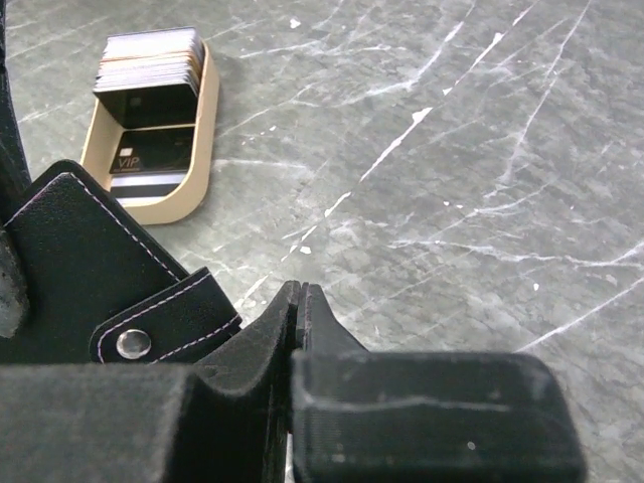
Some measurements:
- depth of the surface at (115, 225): 12.3 centimetres
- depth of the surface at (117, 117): 40.8 centimetres
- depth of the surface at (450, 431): 3.1 centimetres
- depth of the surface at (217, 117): 42.4 centimetres
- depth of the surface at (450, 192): 36.4 centimetres
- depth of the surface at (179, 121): 41.4 centimetres
